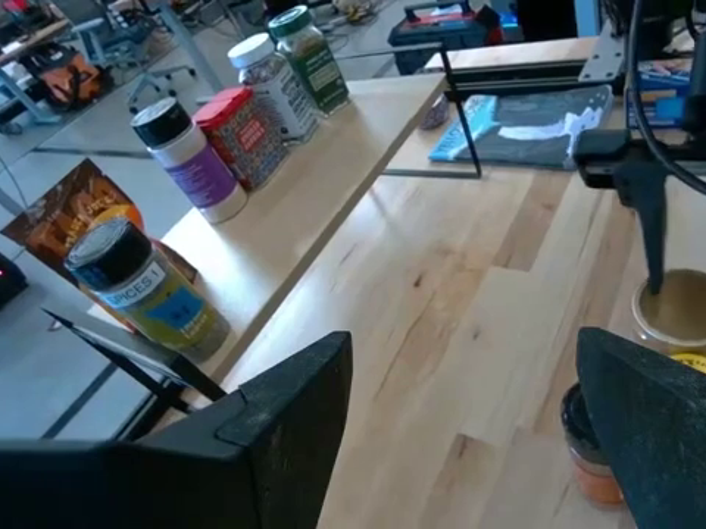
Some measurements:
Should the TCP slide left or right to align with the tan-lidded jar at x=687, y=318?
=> right
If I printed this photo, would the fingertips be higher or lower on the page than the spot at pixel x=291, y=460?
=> higher
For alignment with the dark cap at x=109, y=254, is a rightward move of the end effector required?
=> no
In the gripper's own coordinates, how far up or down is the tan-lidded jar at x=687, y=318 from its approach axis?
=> down by 68 mm
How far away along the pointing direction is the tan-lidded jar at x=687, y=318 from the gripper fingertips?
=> 159 mm
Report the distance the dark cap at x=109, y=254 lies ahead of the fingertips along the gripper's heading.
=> 158 mm
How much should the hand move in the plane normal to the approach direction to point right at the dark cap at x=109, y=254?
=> left by 184 mm, down by 29 mm
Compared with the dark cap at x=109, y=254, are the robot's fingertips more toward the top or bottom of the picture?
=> bottom
